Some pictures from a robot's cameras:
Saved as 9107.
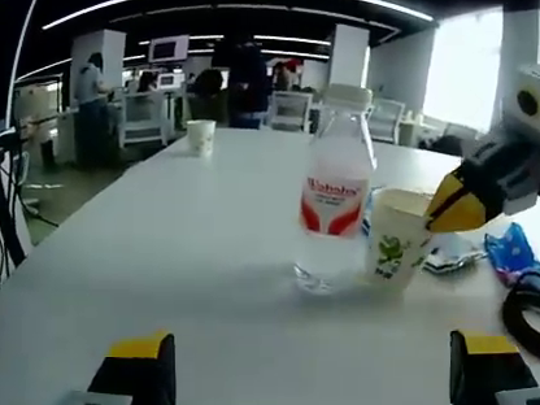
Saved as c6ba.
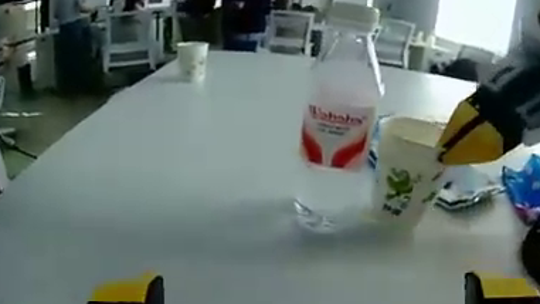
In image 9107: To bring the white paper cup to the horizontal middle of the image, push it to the left.
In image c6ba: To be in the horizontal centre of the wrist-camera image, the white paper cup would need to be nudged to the left.
